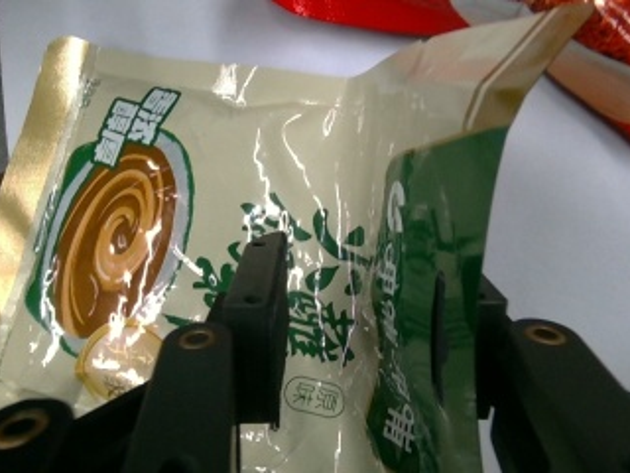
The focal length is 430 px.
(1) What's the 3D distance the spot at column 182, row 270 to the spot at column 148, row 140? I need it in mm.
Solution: Somewhere around 45 mm.
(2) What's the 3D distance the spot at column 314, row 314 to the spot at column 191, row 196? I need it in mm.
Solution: Somewhere around 50 mm.
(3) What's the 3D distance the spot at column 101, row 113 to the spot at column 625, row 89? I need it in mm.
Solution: Somewhere around 152 mm.
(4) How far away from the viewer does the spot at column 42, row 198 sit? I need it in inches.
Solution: It's roughly 5.4 in from the lens.
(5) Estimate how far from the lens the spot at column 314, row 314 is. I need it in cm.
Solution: Somewhere near 12.4 cm.
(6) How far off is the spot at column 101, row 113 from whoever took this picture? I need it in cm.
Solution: That's 14.1 cm.
